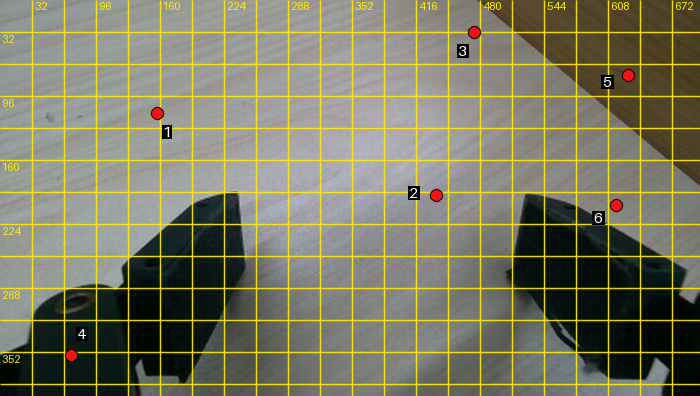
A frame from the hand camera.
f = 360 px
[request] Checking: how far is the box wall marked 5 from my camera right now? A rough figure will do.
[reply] approximately 12 cm
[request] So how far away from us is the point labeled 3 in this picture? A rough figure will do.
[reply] approximately 15 cm
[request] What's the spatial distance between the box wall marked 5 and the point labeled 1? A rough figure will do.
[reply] approximately 16 cm
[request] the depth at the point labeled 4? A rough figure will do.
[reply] approximately 5 cm
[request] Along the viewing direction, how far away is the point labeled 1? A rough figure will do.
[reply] approximately 13 cm
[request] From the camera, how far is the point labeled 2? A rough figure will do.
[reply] approximately 11 cm
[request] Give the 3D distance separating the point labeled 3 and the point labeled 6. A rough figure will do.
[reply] approximately 9 cm
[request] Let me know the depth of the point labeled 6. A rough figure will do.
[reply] approximately 11 cm
